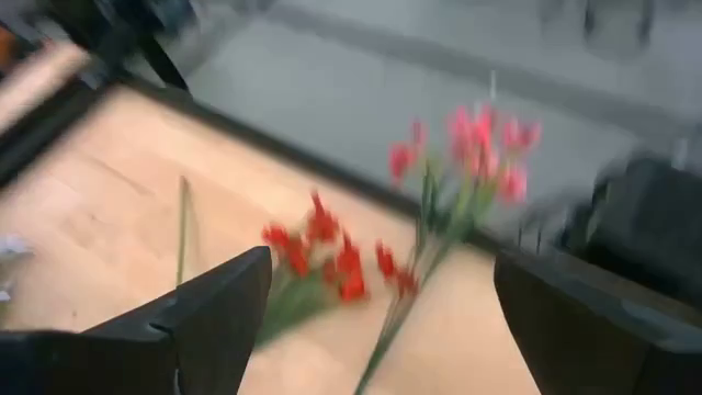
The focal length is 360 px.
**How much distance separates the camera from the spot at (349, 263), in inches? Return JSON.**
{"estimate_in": 12.6}

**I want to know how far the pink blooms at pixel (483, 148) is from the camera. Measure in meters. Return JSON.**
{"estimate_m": 0.364}

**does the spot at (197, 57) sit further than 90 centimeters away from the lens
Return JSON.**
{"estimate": true}

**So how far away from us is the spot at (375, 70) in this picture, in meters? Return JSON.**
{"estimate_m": 1.718}

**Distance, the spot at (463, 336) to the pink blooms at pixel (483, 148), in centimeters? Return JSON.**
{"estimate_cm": 18.5}

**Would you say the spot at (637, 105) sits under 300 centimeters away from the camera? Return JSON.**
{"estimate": true}

